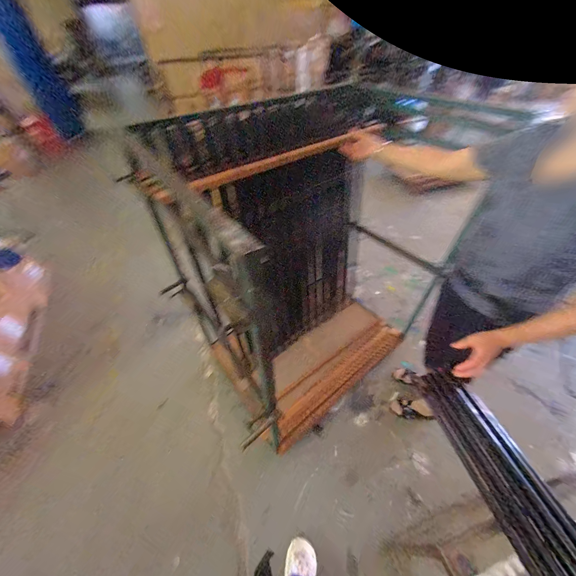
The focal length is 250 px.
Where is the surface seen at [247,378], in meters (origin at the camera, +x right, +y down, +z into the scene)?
(-0.227, 0.502, 1.411)

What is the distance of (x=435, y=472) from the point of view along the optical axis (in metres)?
1.118

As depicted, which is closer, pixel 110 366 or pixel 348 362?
pixel 348 362

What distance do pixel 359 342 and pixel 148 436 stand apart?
48.47 inches

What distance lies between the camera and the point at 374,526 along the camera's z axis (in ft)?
3.279

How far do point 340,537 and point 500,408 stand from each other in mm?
1103

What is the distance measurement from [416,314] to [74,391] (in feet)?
6.486

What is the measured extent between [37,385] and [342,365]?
1.686 m

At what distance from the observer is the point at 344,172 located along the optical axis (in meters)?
1.143

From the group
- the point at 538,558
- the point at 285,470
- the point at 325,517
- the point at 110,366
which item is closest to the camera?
the point at 538,558

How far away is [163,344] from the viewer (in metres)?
1.665

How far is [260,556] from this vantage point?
39.75 inches

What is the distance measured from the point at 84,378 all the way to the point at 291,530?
1408 mm

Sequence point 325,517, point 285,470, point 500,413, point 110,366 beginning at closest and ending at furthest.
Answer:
1. point 325,517
2. point 285,470
3. point 500,413
4. point 110,366

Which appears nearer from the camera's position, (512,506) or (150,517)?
(512,506)

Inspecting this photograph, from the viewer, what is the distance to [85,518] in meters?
1.115

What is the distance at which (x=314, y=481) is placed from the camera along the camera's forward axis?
1145 mm

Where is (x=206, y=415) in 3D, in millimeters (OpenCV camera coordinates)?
(-433, 680, 1352)

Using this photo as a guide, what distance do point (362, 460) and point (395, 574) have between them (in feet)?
1.175

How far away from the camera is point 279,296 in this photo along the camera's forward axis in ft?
4.786

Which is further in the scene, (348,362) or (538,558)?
(348,362)

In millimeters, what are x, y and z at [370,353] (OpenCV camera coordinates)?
(446, 357, 1378)

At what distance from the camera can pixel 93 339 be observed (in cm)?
165.5
